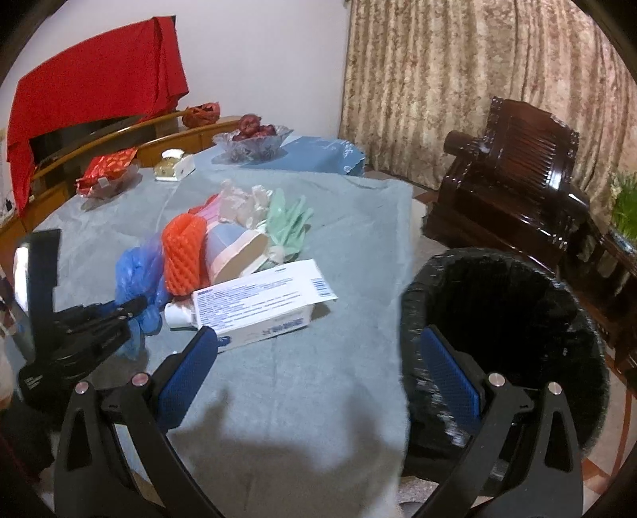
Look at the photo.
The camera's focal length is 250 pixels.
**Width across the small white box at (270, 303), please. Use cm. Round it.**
about 6 centimeters

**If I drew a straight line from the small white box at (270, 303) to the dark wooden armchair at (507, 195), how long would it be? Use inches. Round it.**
about 59 inches

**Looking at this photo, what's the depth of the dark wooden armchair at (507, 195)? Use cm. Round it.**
about 108 centimeters

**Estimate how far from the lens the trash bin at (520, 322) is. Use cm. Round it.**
about 29 centimeters

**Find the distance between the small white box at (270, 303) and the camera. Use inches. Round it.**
about 9 inches

